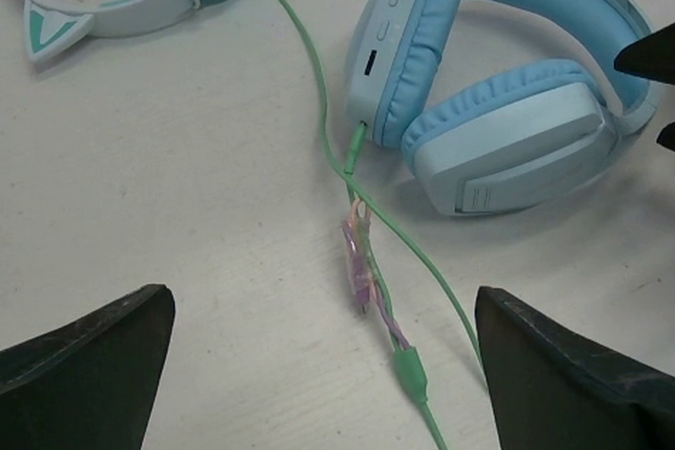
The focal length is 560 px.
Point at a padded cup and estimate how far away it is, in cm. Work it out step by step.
Pixel: (429, 24)
Edges: (398, 52), (438, 65)
Apparent size = √((438 − 398)² + (65 − 52)²) = 42 px
True size ≈ 2.3 cm
Distance = focal length × true size ÷ apparent size = 560 × 2.3 ÷ 42 = 30.7 cm
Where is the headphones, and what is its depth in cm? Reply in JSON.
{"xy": [530, 132], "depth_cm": 27.7}
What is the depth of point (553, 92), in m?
0.280
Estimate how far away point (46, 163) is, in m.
0.355
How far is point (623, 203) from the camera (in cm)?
36.3
